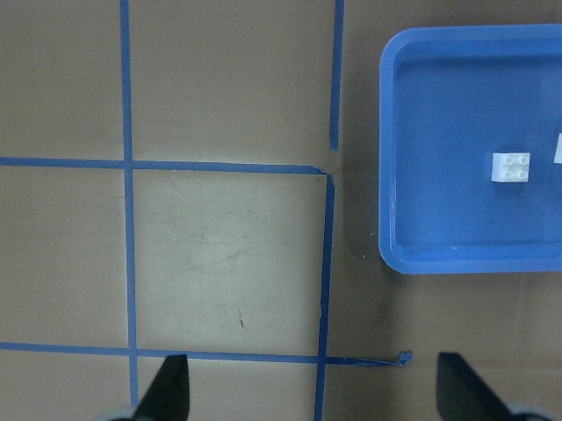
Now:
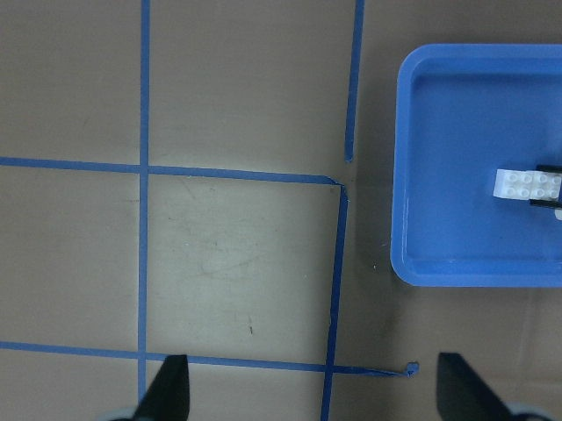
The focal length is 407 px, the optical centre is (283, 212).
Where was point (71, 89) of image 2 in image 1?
[52, 86]
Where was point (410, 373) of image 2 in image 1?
[403, 362]
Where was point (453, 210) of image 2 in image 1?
[442, 197]
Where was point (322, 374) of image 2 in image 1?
[315, 365]
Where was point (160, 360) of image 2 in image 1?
[152, 358]
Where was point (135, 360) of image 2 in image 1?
[126, 357]
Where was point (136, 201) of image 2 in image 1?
[121, 196]
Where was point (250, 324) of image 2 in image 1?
[241, 318]
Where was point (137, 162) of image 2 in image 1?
[121, 158]
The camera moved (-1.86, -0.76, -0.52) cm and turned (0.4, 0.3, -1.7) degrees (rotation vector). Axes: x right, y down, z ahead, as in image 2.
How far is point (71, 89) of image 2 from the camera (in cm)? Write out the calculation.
Same point in image 1: (52, 86)
Lens distortion: small
Without the rotation = (52, 86) rotated by (-0.4, -0.3, 1.7) degrees = (53, 82)
Shift in x = 53 - 71 = -18 px
Pixels from centre = 53 - 283 = -230 px
Depth = (focal length * move right - pixels from centre * move ahead) / shift = (407 * (-1.86) - (-230) * (-0.52)) / (-18) = (-757.02 - 119.6) / (-18) = -876.62 / (-18) = 48.7 cm
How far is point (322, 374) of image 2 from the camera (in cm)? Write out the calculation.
Same point in image 1: (315, 365)
Lens distortion: small
Without the rotation = (315, 365) rotated by (-0.4, -0.3, 1.7) degrees = (308, 369)
Shift in x = 308 - 322 = -14 px
Pixels from centre = 308 - 283 = 25 px
Depth = (focal length * move right - pixels from centre * move ahead) / shift = (407 * (-1.86) - 25 * (-0.52)) / (-14) = (-757.02 - (-13)) / (-14) = -744.02 / (-14) = 53.1 cm
